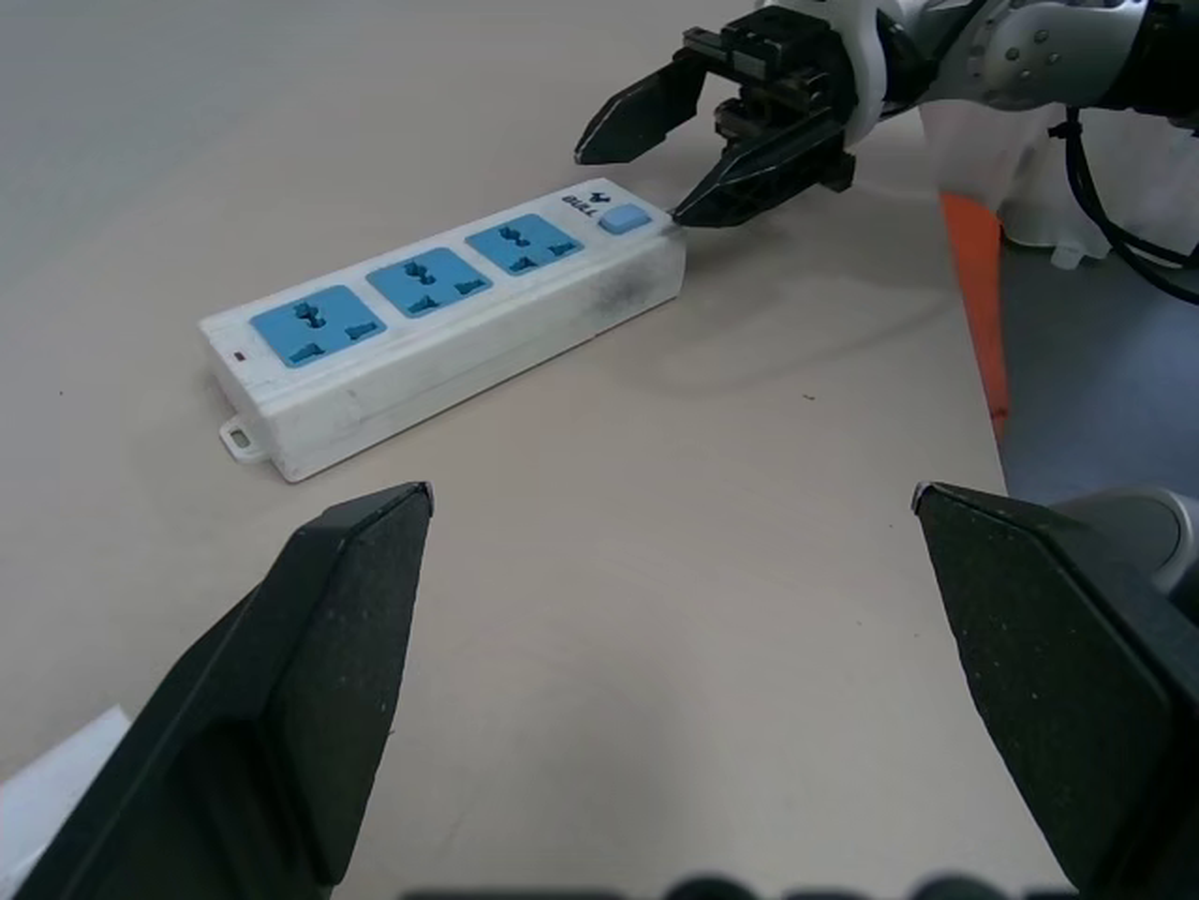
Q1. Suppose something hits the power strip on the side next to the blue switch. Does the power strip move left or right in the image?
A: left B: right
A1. A

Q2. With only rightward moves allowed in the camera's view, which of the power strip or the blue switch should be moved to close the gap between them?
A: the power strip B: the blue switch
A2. A

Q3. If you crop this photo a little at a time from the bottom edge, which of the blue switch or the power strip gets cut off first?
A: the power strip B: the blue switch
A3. A

